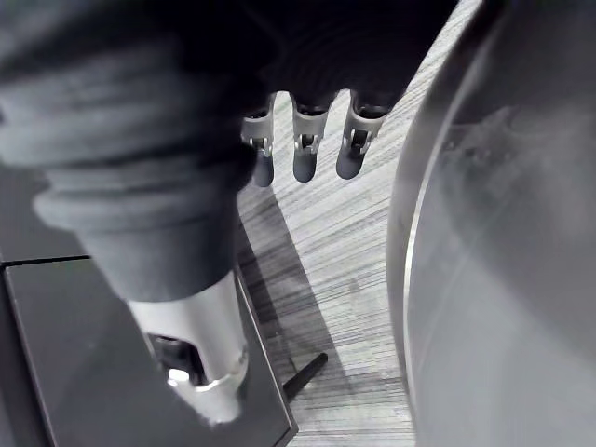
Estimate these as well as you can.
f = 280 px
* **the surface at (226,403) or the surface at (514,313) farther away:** the surface at (514,313)
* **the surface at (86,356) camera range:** 13.0 in
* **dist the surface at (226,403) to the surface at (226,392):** 0.2 in
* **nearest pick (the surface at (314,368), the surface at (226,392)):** the surface at (226,392)
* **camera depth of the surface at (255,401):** 18.8 in
